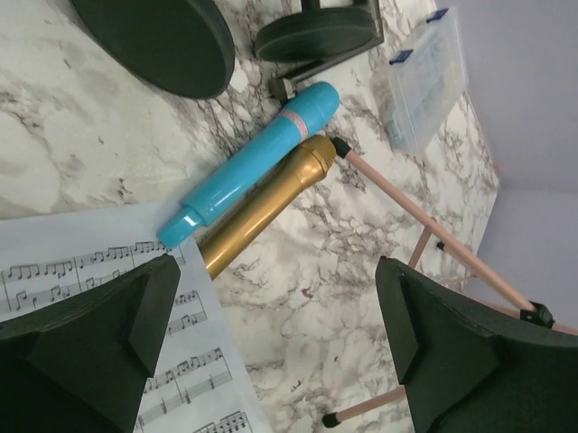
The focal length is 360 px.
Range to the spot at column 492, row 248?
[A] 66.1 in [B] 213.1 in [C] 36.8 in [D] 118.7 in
C
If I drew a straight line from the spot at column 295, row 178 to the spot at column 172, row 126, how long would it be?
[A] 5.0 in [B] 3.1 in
A
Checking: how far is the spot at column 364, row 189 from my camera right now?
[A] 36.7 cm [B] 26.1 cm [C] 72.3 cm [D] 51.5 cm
D
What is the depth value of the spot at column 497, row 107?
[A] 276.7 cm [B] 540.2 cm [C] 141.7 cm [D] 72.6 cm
D
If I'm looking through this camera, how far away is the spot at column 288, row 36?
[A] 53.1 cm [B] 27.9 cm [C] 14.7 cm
B
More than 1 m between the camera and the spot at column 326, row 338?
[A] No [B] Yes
A
